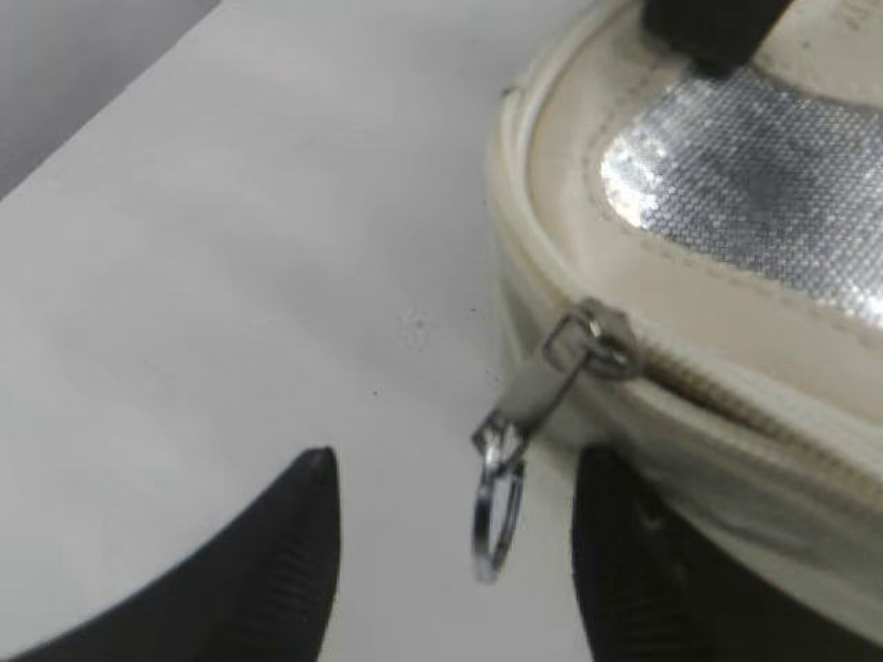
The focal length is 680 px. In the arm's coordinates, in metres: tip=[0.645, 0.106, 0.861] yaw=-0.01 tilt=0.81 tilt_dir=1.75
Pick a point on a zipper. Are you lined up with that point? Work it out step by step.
Zipper: pixel (715, 385)
Spot straight below the gripper: (515, 558)
Offset right in the image ≈ 0.039 m
Offset up in the image ≈ 0.009 m
Image right, in the arm's axes = (cos(yaw), sin(yaw)) = (cos(-0.01), sin(-0.01)) = (1.000, -0.010)
Image up, in the arm's axes = (-sin(yaw), cos(yaw)) = (0.010, 1.000)
Move = offset right * image right + offset up * image up = 0.039 * (1.000, -0.010) + 0.009 * (0.010, 1.000) = (0.039, 0.009) m
Goal = tip + move = (0.645, 0.106) + (0.039, 0.009) = (0.684, 0.115) m
Distance to move = sqrt(0.039^2 + 0.009^2) = 0.040 m
Lined up (within 0.02 m)? 0.040 >= 0.02, so no
